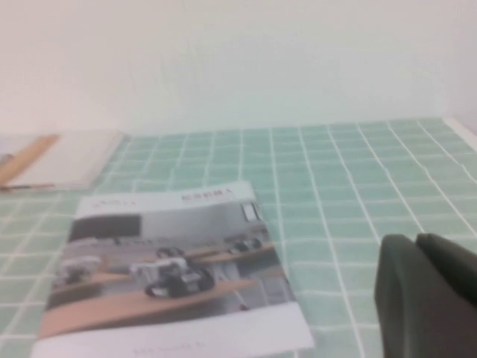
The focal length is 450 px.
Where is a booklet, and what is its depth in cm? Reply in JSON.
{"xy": [173, 274], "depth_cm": 41.8}
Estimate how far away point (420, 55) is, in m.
0.699
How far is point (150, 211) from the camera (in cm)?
52.9
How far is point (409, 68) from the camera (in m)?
0.709
